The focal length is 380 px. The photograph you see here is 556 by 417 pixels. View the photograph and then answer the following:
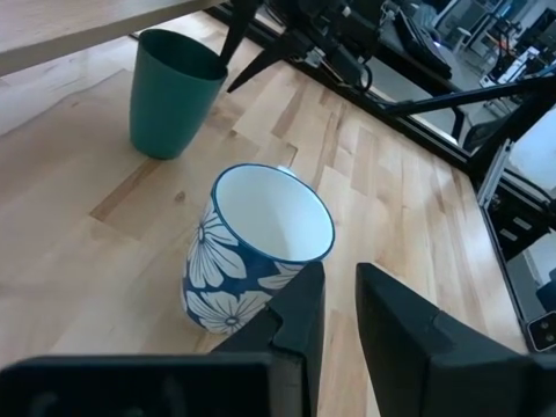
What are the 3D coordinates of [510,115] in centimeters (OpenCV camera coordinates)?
(48.0, -19.3, 73.6)

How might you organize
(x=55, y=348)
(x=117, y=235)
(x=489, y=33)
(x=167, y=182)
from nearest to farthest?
(x=55, y=348)
(x=117, y=235)
(x=167, y=182)
(x=489, y=33)

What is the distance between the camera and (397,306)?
7.5 cm

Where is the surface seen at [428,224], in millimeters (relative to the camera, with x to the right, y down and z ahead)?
(224, 23, 542)

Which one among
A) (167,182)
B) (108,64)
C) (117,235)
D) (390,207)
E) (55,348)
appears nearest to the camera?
(55,348)

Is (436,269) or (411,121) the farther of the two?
(411,121)

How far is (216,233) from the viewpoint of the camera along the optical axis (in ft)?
0.727

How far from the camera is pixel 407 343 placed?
6.5cm

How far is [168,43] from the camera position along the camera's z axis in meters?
0.354

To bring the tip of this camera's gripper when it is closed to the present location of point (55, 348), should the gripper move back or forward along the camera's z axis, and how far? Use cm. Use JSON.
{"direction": "forward", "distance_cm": 10.6}

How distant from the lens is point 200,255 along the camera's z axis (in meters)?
0.239

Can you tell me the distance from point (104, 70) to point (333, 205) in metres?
0.295

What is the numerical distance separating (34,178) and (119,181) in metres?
0.055

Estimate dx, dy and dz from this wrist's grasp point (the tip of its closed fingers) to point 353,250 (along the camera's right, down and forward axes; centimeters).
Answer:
(6.7, 2.7, 30.6)

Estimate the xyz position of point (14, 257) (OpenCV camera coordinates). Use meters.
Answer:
(-0.158, 0.030, 0.236)

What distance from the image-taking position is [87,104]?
0.353 metres

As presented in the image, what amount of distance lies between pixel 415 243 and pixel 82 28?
424 mm

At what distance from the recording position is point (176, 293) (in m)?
0.264

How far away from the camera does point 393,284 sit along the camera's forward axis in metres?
0.087

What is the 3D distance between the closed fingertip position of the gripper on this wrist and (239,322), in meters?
0.163

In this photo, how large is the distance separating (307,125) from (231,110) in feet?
0.435

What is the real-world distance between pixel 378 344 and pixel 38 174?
27.9 cm

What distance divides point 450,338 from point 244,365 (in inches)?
1.64

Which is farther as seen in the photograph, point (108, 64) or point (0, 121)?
point (108, 64)

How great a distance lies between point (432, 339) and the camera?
60 mm

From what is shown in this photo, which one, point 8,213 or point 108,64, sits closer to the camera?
point 8,213

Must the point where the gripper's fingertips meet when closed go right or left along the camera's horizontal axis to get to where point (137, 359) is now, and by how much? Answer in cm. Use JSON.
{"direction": "left", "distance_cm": 3.2}
